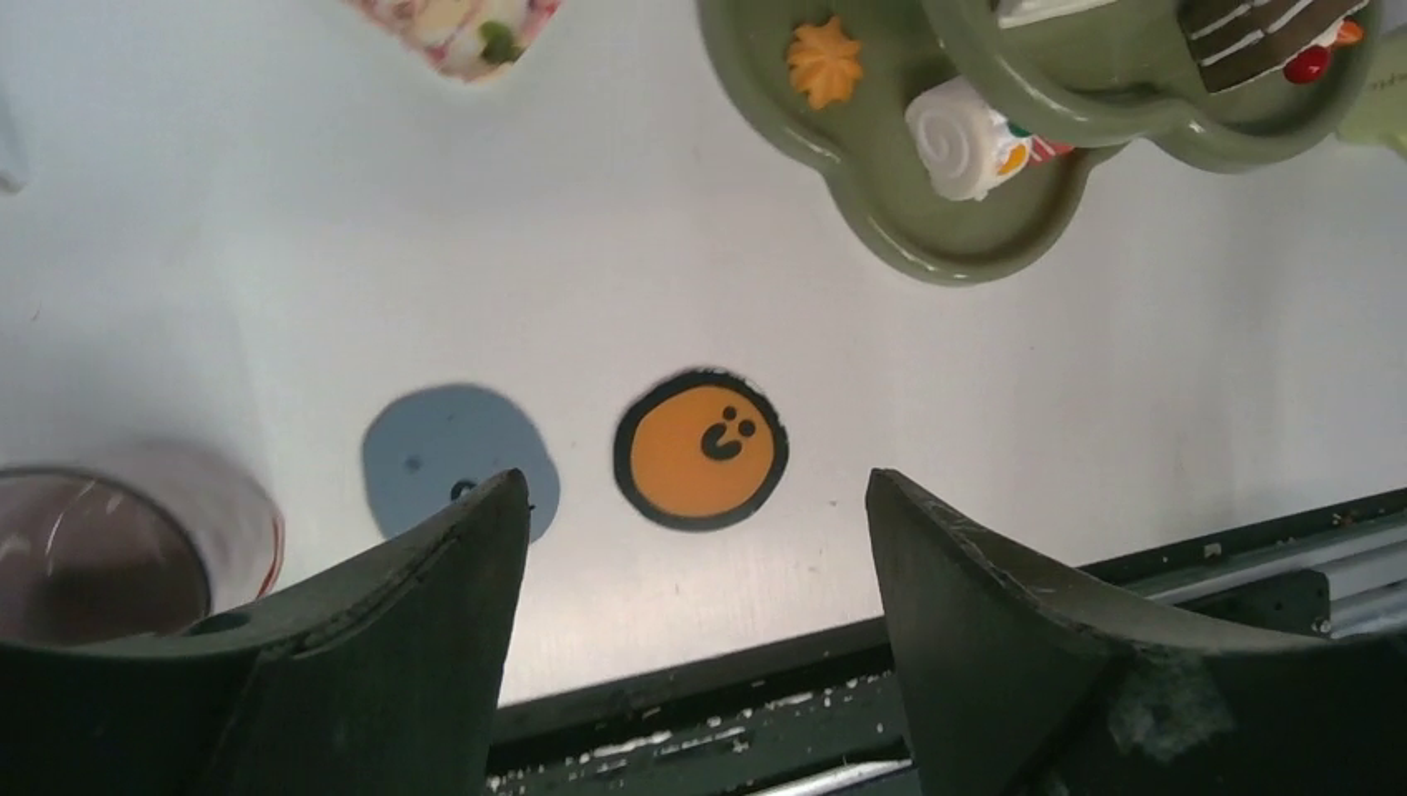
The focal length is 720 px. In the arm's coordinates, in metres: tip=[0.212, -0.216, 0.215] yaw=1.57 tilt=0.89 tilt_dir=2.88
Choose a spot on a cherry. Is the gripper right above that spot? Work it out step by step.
Cherry: pixel (1306, 67)
Spot straight below the gripper: (572, 423)
Gap right in the image ≈ 0.260 m
Gap up in the image ≈ 0.140 m
Image right, in the arm's axes = (cos(yaw), sin(yaw)) = (cos(1.57), sin(1.57)) = (0.001, 1.000)
Image up, in the arm's axes = (-sin(yaw), cos(yaw)) = (-1.000, 0.001)
Move = gap right · image right + gap up · image up = 0.260 · (0.001, 1.000) + 0.140 · (-1.000, 0.001) = (-0.140, 0.260) m
New position = tip + move = (0.212, -0.216) + (-0.140, 0.260) = (0.072, 0.044) m
Length of the move = √((-0.140)² + 0.260²) = 0.295 m
Lined up (within 0.02 m)? 0.295 ≥ 0.02, so no
